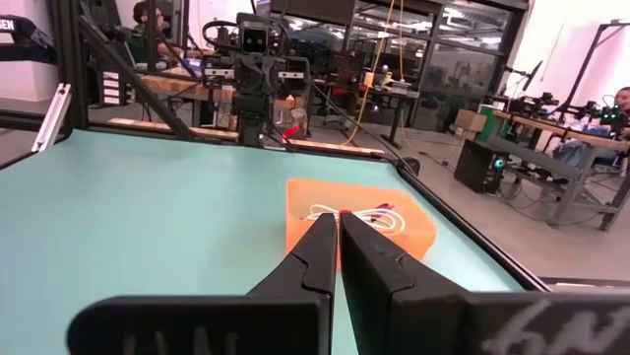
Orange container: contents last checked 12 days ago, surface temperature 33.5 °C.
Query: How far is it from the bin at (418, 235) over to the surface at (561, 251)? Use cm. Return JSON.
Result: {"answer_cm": 313}
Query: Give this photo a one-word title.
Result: Workshop
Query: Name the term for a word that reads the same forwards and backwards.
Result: A palindrome
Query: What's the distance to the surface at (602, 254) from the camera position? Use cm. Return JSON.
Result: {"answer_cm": 286}
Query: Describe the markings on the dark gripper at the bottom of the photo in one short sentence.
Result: It has pale, whitish marks on its dark surface.
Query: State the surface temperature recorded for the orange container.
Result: 33.5 °C
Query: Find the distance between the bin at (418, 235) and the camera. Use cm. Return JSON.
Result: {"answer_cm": 41}
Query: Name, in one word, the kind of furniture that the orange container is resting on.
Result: Table
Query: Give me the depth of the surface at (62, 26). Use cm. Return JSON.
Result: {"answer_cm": 71}
